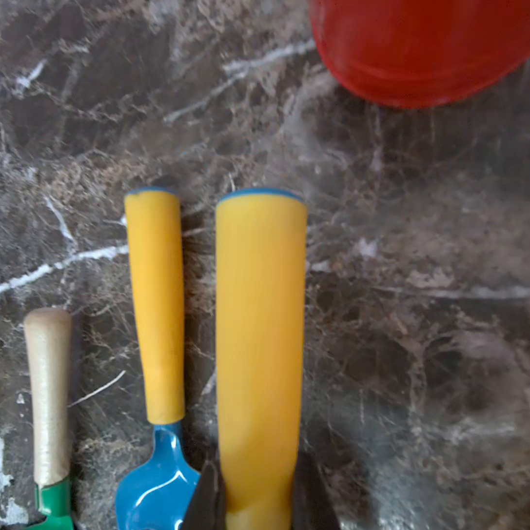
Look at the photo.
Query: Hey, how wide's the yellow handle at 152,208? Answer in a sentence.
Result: The true width of the yellow handle at 152,208 is 0.9 inches.
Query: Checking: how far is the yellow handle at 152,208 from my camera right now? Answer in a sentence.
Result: The distance between the lens and the yellow handle at 152,208 is 5.8 inches.
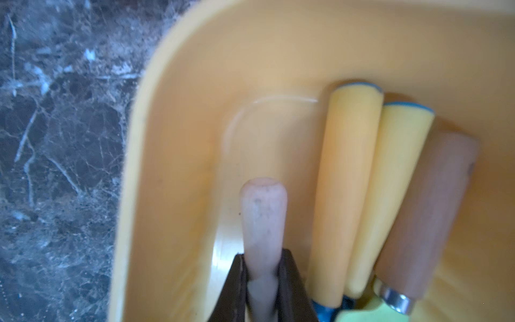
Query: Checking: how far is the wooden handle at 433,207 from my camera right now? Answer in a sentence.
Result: The distance between the lens and the wooden handle at 433,207 is 3.6 inches.
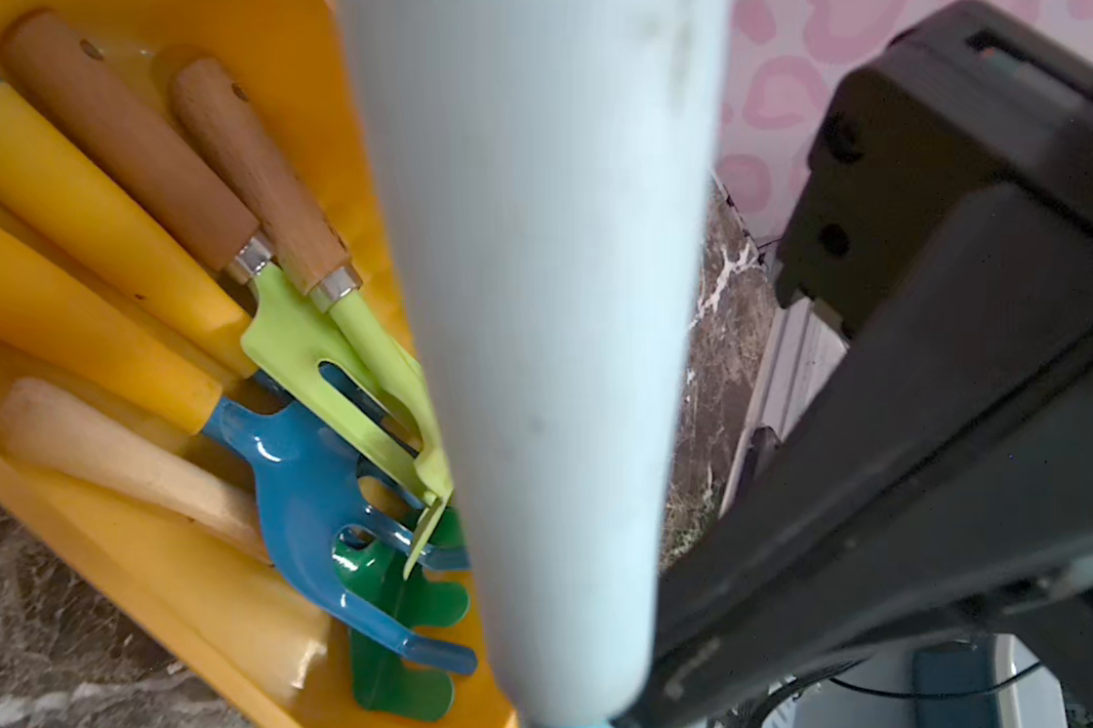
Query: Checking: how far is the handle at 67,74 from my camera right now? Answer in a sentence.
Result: The distance between the lens and the handle at 67,74 is 7.8 inches.
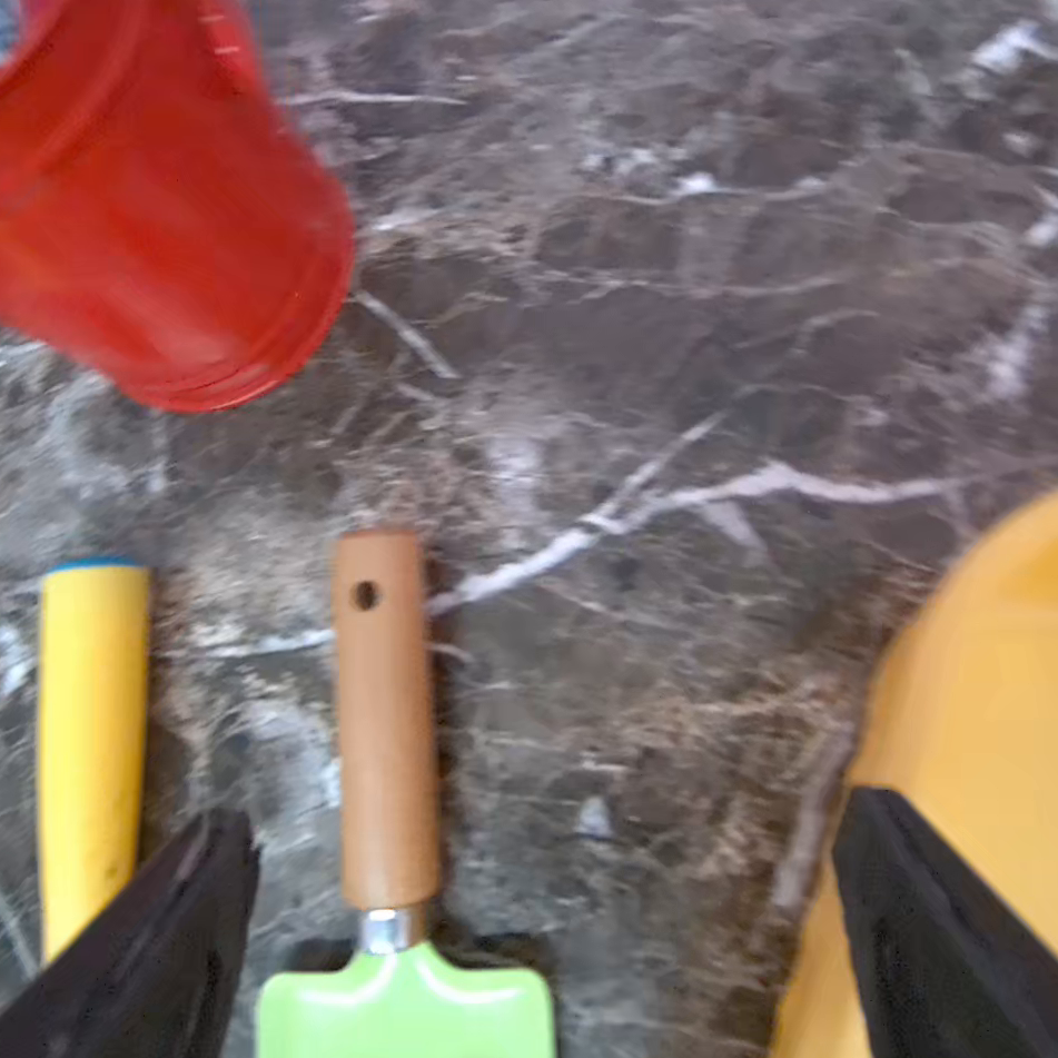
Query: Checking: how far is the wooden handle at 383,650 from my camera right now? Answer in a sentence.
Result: The distance between the lens and the wooden handle at 383,650 is 7.0 inches.
